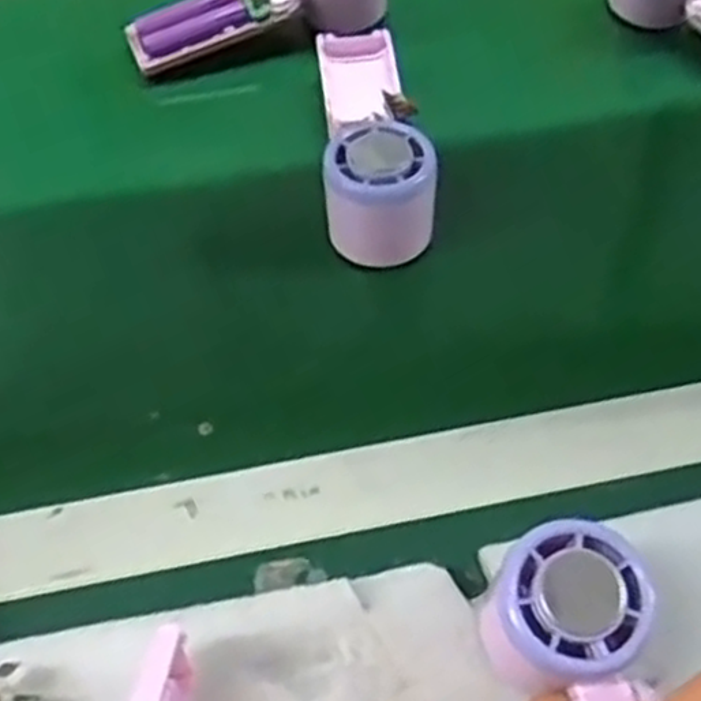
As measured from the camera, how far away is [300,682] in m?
0.390

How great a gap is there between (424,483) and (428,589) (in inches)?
2.32

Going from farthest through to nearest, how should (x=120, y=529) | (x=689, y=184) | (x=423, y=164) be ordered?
(x=689, y=184), (x=423, y=164), (x=120, y=529)

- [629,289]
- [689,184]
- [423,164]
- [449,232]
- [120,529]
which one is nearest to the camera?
[120,529]

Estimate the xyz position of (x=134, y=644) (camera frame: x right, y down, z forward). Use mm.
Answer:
(-85, 116, 397)

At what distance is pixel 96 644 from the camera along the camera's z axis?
15.64 inches

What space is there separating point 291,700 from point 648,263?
46.3cm

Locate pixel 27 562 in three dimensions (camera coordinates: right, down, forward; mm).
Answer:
(-139, 92, 436)

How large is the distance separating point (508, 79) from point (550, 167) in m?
0.071

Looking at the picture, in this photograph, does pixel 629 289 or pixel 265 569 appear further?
pixel 629 289

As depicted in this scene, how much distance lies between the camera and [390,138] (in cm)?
51.4

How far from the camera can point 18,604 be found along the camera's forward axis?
42.3 centimetres

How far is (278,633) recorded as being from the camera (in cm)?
40.0

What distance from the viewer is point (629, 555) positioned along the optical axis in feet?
1.174

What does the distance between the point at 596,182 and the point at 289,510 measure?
1.313 ft

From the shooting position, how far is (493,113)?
0.764 meters

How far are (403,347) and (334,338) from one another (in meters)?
0.041

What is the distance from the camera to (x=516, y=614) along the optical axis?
349 mm

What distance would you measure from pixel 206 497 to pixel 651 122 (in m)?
0.409

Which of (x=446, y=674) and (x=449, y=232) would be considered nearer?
(x=446, y=674)

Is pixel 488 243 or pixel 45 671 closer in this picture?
pixel 45 671

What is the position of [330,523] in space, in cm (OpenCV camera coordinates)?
(-0.9, 7.6, 44.1)

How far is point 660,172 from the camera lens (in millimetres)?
687
